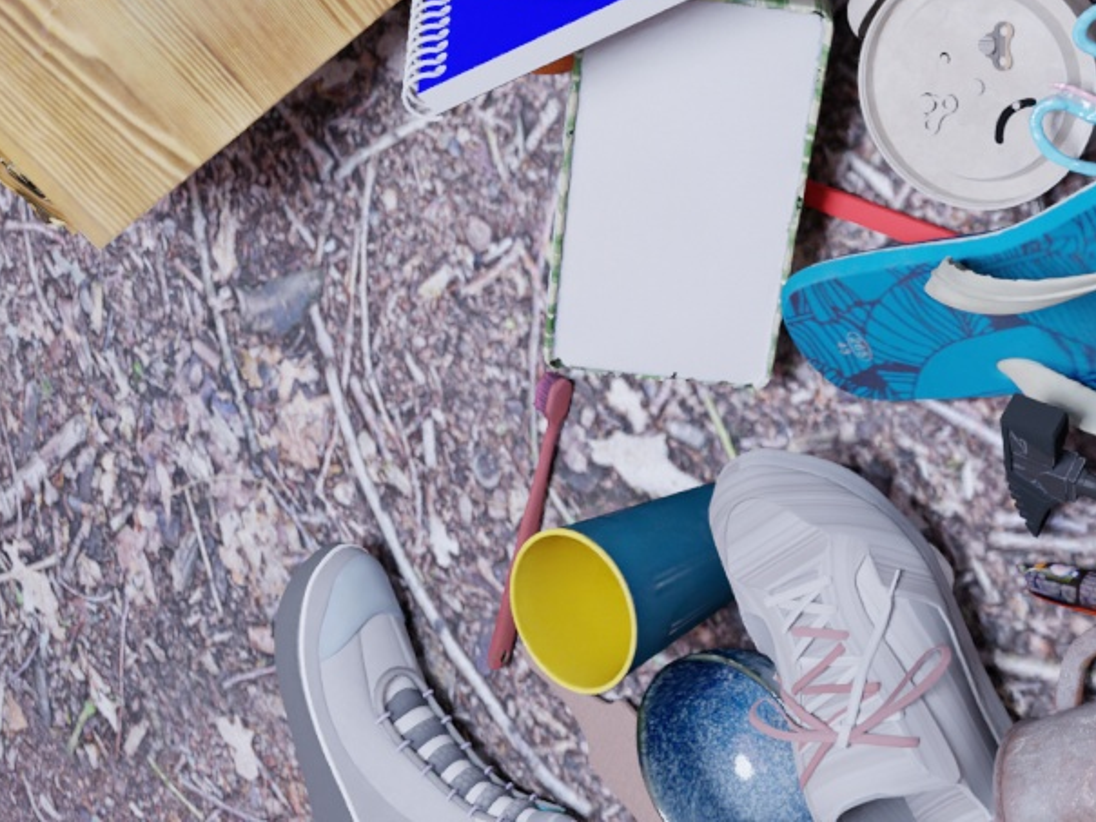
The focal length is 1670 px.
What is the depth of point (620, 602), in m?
0.779
